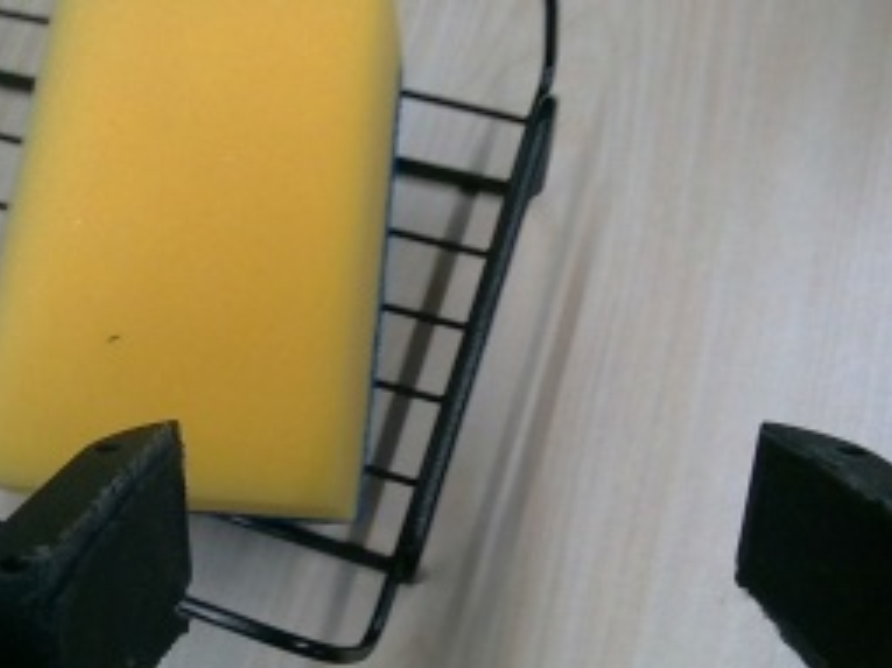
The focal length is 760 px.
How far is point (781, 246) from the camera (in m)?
0.197
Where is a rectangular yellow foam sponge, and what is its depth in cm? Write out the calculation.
Position in the image: (183, 306)
Opposite edges: (8, 223), (380, 264)
Apparent size = √((380 − 8)² + (264 − 223)²) = 374 px
Real size ≈ 7.1 cm
Depth = focal length × real size ÷ apparent size = 760 × 7.1 ÷ 374 = 14.4 cm
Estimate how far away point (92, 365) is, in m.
0.134
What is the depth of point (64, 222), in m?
0.141
